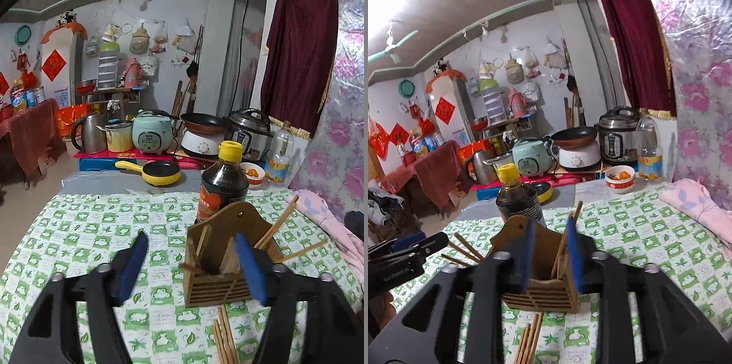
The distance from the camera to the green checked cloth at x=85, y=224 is 41.9 centimetres.
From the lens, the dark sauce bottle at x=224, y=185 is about 23.5 centimetres away.
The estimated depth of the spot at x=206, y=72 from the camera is 179.2 centimetres.
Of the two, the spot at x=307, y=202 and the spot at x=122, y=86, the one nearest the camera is the spot at x=307, y=202.
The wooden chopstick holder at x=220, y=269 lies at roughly 27.6 centimetres from the camera.
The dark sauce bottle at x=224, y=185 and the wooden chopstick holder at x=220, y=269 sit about 15.8 centimetres from each other.
